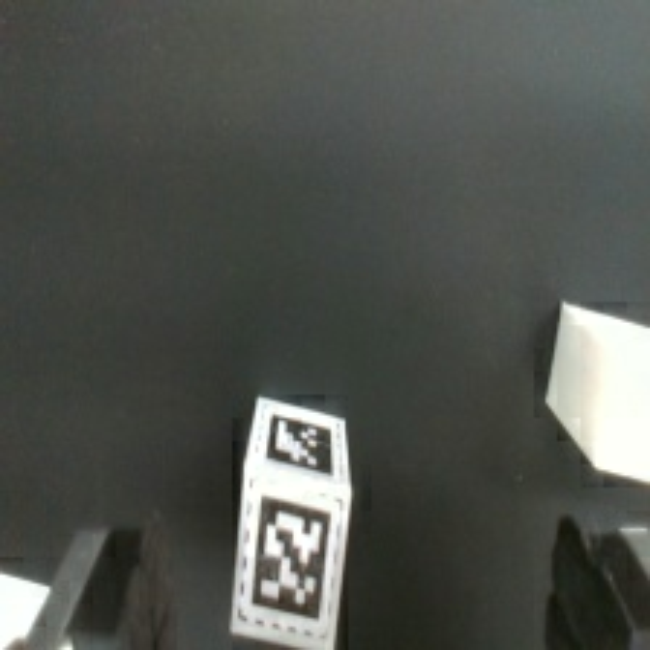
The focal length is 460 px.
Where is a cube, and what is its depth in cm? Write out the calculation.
Position in the image: (297, 491)
Edges: (242, 519), (346, 529)
Apparent size = √((346 - 242)² + (529 - 519)²) = 104 px
Physical size ≈ 3.1 cm
Depth = focal length · physical size / apparent size = 460 · 3.1 / 104 = 13.7 cm
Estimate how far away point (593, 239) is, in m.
0.155
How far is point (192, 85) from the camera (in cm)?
14.5
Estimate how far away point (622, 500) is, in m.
0.169
